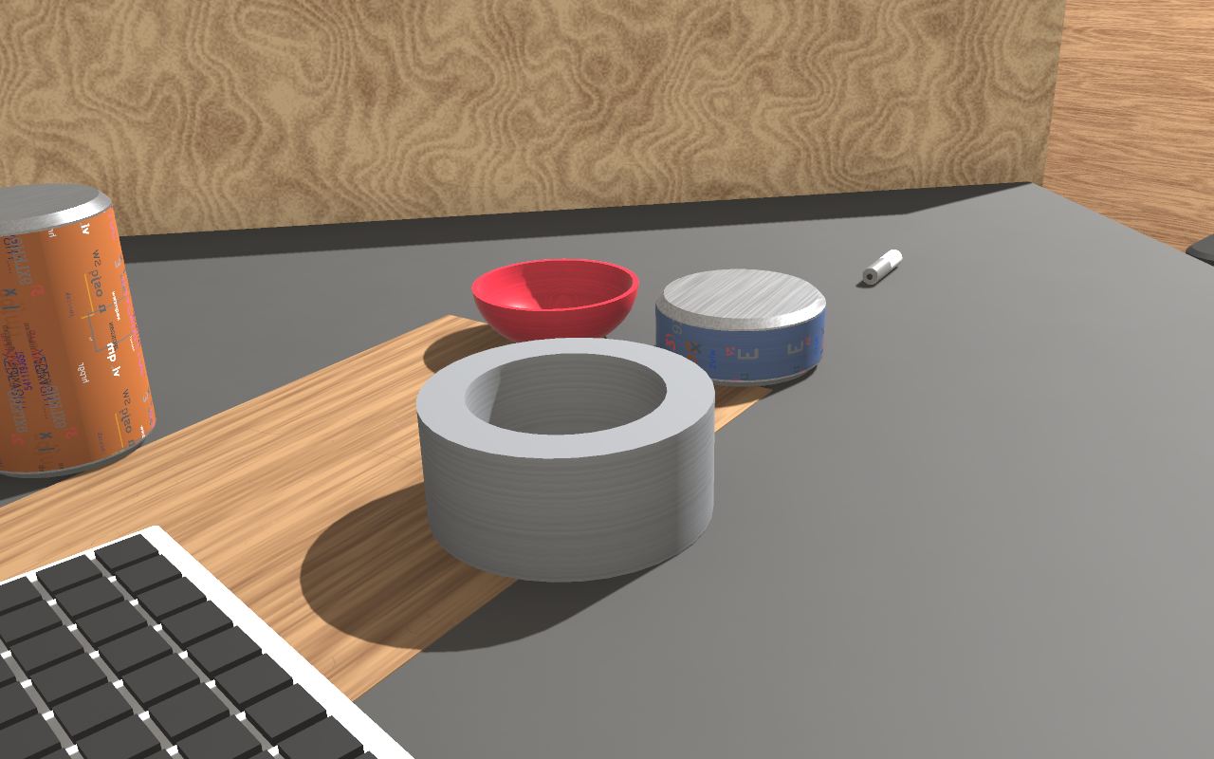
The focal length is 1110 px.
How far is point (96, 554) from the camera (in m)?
0.38
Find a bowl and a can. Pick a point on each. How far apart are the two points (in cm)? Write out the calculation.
Bowl: pixel (555, 293), depth: about 63.2 cm
Can: pixel (743, 324), depth: about 52.2 cm
Difference across the image: about 9.6 cm
Depth difference = 63.2 - 52.2 = 11.0 cm
Total distance = sqrt(difference across the image^2 + depth difference^2) = sqrt(9.6^2 + 11.0^2) = 14.6 cm
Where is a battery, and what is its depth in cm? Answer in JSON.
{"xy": [881, 267], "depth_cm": 67.7}
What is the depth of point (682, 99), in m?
0.84
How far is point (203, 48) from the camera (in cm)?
78.3
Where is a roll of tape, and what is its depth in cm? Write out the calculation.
Pixel: (568, 480)
Opposite edges: (422, 460), (713, 460)
Size in the image = 713 - 422 = 291 px
True size: about 10.5 cm
Depth = focal length * true size / size in the image = 1110 * 10.5 / 291 = 40.1 cm
